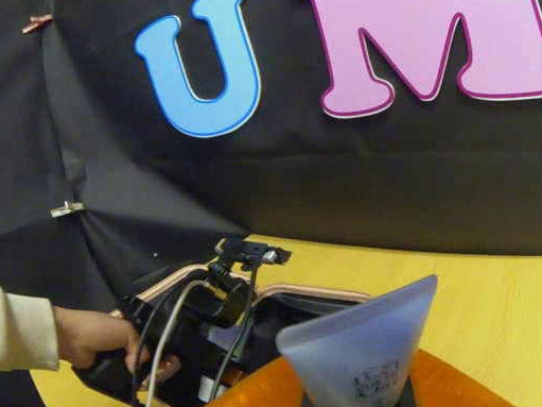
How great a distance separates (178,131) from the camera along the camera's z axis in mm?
702

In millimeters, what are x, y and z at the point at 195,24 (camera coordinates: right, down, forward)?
(-158, -360, 537)

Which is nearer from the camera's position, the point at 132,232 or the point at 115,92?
the point at 115,92

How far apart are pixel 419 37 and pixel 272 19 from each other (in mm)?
236

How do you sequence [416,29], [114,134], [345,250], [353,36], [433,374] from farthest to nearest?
1. [114,134]
2. [345,250]
3. [353,36]
4. [416,29]
5. [433,374]

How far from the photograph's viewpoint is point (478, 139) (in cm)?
38.7

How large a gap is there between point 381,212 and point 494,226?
197 mm

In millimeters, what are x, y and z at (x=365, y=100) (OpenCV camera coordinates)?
(130, -167, 451)

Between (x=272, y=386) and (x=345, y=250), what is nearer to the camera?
(x=272, y=386)

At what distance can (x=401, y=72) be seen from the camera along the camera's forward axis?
0.398 m

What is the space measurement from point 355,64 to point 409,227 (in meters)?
0.322

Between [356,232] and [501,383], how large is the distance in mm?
408

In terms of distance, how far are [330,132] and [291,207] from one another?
220 millimetres

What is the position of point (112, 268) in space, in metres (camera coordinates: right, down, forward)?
(-0.499, 0.223, 0.959)

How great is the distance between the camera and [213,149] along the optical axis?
689 mm

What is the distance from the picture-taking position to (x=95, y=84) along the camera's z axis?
78.1cm

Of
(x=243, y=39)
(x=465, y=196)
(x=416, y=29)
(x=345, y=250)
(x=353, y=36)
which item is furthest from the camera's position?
(x=345, y=250)

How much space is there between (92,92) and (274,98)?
0.581 m

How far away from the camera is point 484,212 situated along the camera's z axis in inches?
17.58

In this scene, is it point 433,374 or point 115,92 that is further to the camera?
point 115,92

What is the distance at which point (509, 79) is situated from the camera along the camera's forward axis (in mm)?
316

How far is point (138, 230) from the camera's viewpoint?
34.01 inches

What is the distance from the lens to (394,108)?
435mm
